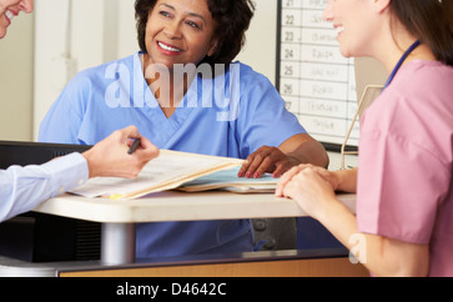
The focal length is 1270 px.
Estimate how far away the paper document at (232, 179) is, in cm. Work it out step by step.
Edge pixels: (177, 188), (275, 189)
True size ≈ 16.8 cm
Apparent size = √((275 − 177)² + (189 − 188)²) = 98 px
Depth = focal length × true size / apparent size = 1270 × 16.8 / 98 = 217.7 cm
